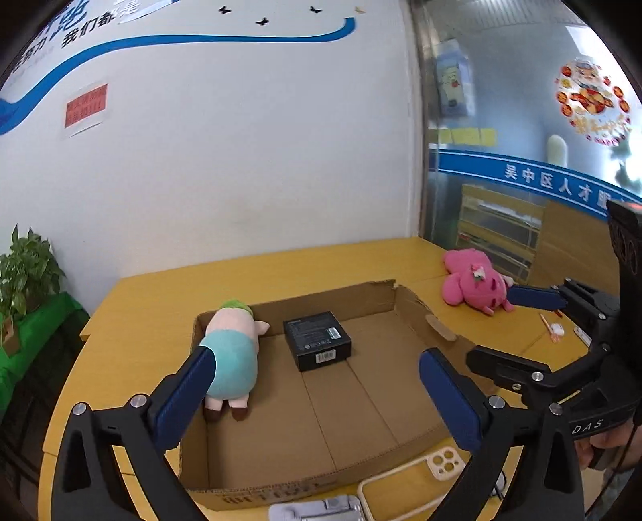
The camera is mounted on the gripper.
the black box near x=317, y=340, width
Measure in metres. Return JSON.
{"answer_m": 0.103}

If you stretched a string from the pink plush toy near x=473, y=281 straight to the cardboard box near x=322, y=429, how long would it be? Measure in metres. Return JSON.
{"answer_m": 0.509}

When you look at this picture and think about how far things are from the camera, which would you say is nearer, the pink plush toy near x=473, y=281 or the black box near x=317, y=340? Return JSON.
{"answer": "black box"}

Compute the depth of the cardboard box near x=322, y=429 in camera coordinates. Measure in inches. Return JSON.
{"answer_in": 12.1}

